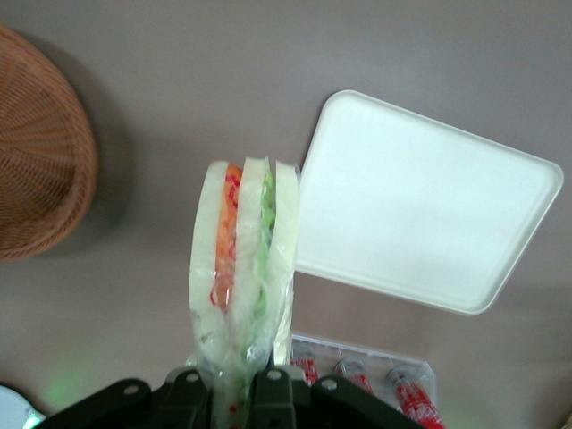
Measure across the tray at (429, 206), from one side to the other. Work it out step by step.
Real span ≈ 27.1 cm
Edge pixels: (390, 295), (449, 126)
Span in the image = sqrt((449 - 390)^2 + (295 - 126)^2) = 179 px
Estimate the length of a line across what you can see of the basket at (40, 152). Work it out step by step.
Real span ≈ 22.3 cm
Edge pixels: (49, 60), (49, 248)
Span in the image = 248 - 60 = 188 px
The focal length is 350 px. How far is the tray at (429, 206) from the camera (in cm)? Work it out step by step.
Distance = focal length * real span / span in the image = 350 * 27.1 / 179 = 53.0 cm
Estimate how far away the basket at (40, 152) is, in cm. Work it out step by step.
Distance = focal length * real span / span in the image = 350 * 22.3 / 188 = 41.5 cm
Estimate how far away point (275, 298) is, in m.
0.124
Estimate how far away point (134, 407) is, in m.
0.103
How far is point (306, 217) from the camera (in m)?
0.507
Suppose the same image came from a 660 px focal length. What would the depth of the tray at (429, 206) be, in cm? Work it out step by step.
Distance = focal length * real span / span in the image = 660 * 27.1 / 179 = 99.9 cm
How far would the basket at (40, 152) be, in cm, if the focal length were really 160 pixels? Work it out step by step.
Distance = focal length * real span / span in the image = 160 * 22.3 / 188 = 19.0 cm
